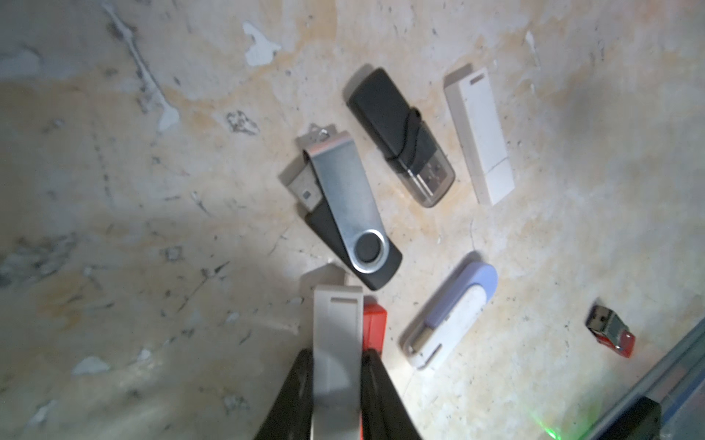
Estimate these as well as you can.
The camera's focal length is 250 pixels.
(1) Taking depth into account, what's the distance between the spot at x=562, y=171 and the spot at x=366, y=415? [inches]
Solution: 6.5 inches
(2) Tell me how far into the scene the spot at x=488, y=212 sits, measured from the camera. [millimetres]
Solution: 126 millimetres
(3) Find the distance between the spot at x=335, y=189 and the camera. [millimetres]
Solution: 85 millimetres
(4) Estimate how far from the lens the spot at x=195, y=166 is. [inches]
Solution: 3.0 inches
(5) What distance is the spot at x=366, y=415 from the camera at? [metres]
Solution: 0.078 metres
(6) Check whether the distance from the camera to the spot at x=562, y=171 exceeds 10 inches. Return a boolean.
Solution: false
